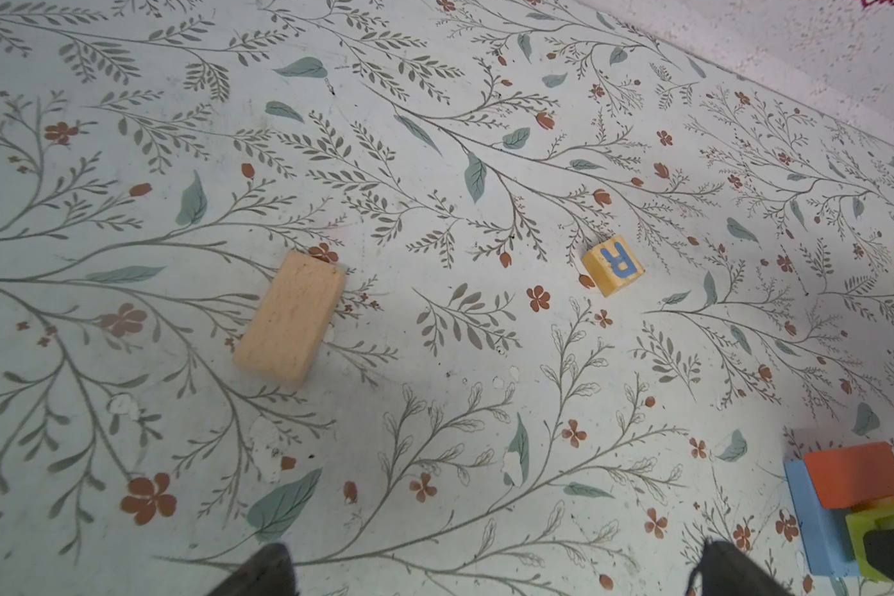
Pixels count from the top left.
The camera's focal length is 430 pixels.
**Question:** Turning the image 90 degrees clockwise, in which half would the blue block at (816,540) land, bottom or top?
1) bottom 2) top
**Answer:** 1

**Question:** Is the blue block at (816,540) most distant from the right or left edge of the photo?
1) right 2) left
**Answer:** 2

